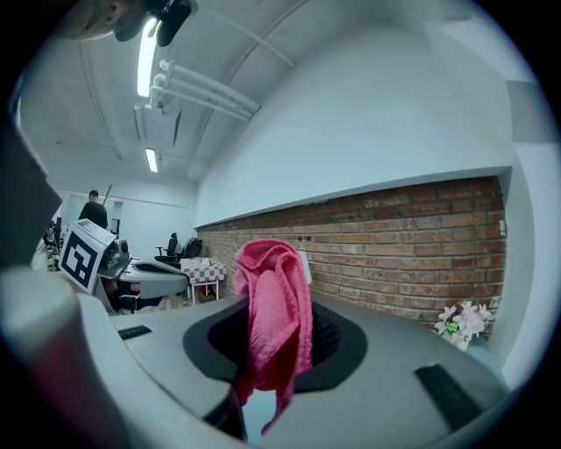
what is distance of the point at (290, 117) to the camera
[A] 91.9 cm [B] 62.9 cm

[A]

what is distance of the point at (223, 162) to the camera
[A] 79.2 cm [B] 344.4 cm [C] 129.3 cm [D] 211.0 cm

[D]

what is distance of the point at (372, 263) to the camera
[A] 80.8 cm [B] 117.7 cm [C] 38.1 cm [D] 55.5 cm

[D]

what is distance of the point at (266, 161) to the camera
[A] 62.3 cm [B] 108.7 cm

[B]

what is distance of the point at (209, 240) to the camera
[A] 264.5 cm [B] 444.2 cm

[A]

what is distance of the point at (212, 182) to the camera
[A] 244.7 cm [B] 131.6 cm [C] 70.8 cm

[A]

